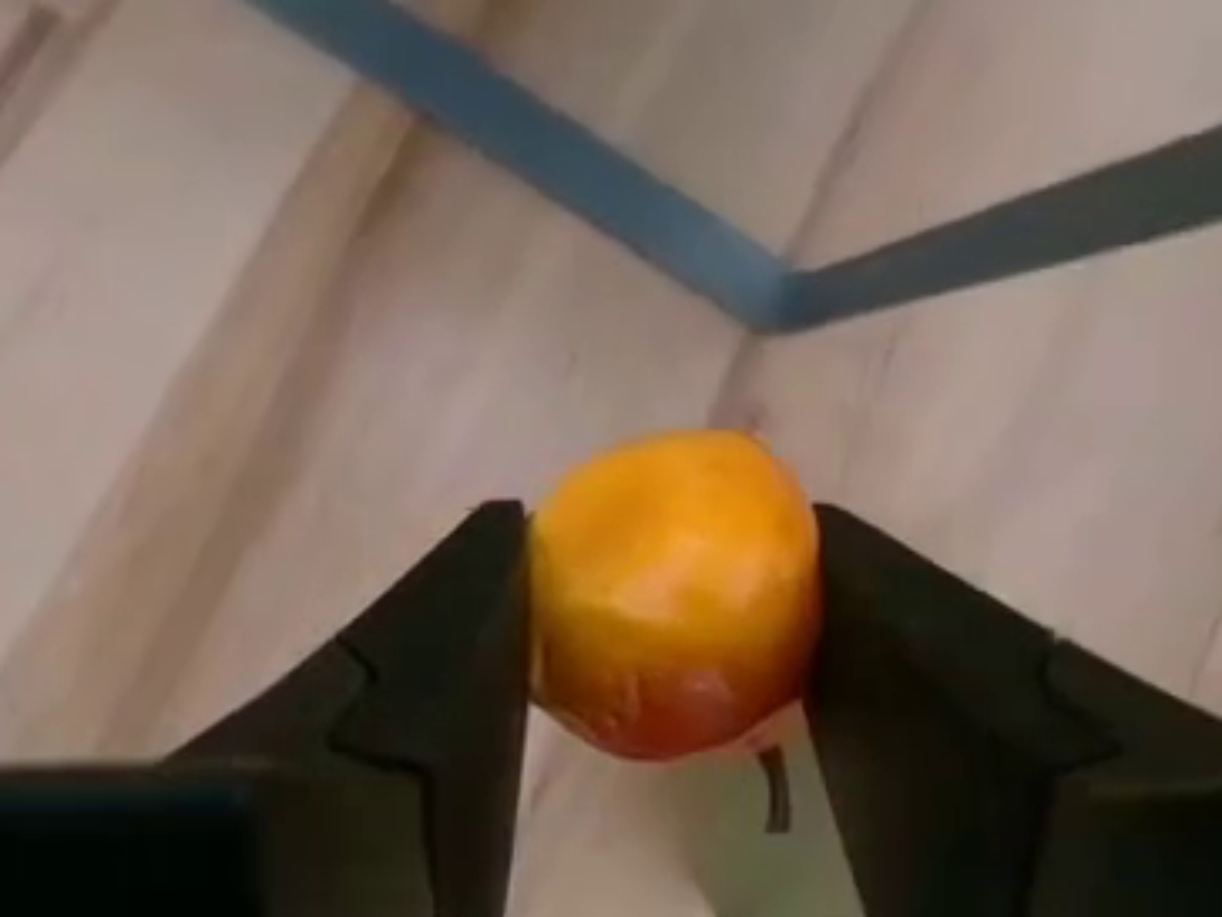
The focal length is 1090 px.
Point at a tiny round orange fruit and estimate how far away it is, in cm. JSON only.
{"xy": [673, 592], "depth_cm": 9.1}
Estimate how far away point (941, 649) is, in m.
0.073
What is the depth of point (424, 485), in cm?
20.3
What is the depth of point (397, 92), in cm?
20.7
